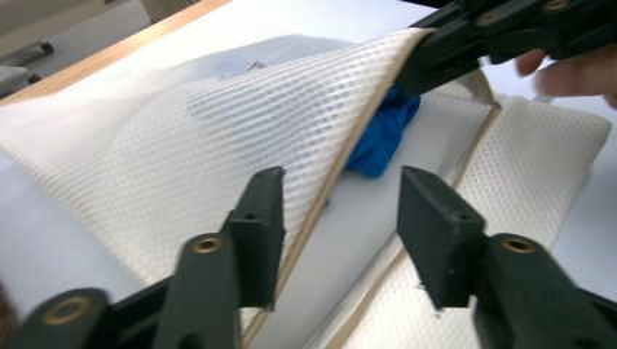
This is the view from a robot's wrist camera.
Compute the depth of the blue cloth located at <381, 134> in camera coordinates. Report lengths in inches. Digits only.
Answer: 9.0
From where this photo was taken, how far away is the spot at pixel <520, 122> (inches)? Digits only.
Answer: 9.4
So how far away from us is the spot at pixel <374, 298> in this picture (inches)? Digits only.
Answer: 6.9
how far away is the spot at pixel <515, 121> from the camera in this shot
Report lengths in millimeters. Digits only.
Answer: 240
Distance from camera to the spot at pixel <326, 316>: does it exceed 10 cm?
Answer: Yep.
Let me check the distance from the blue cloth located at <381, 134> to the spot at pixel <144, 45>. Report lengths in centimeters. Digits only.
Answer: 34.7
